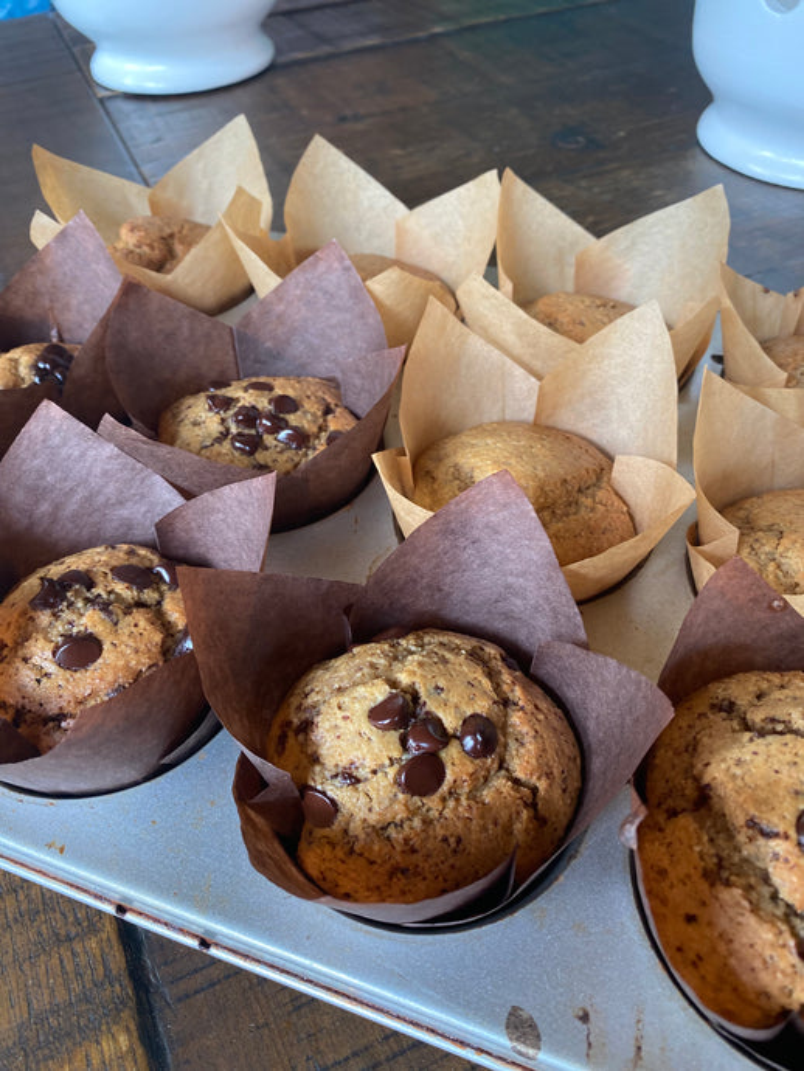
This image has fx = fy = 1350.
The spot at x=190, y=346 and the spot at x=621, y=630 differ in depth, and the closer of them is the spot at x=621, y=630.
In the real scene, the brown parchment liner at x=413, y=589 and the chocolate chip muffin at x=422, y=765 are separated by 2 inches, point to point.
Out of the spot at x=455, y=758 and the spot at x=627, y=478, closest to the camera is the spot at x=455, y=758.
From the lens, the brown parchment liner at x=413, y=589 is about 12 inches away.
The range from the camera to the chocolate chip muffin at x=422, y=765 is 11 inches.
